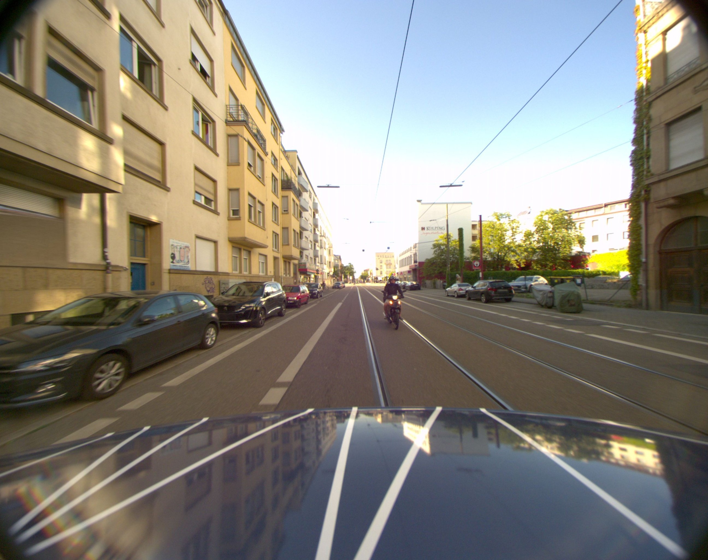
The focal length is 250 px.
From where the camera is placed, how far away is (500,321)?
9658 millimetres

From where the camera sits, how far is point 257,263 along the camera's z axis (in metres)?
18.6

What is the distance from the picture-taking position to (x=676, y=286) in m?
10.0

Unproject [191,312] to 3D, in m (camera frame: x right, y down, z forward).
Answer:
(-3.74, 0.67, 5.67)

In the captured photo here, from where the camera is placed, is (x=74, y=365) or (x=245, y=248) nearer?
(x=74, y=365)

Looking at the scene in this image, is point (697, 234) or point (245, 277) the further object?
point (245, 277)

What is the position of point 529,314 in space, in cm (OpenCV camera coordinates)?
(831, 150, 1188)

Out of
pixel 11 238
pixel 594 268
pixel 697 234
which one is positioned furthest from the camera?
pixel 594 268

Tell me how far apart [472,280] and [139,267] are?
33.1 m

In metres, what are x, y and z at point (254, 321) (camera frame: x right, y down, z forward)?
(-3.39, 1.29, 8.35)

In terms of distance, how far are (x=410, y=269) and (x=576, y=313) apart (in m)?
48.4

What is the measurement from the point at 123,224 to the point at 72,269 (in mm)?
2136

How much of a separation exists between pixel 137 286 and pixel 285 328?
5.58 meters

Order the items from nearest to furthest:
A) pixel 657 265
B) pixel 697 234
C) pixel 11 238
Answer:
1. pixel 11 238
2. pixel 697 234
3. pixel 657 265

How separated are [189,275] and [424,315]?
424 inches

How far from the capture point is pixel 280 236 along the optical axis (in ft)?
79.7

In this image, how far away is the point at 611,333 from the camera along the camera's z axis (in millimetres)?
7632

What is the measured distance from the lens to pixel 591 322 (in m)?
9.38

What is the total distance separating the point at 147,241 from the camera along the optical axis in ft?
30.6

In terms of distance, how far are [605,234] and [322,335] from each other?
65838 millimetres

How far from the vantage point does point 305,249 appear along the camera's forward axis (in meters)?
34.5

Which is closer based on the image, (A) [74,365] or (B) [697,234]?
(A) [74,365]

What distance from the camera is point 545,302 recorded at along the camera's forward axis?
12571 mm
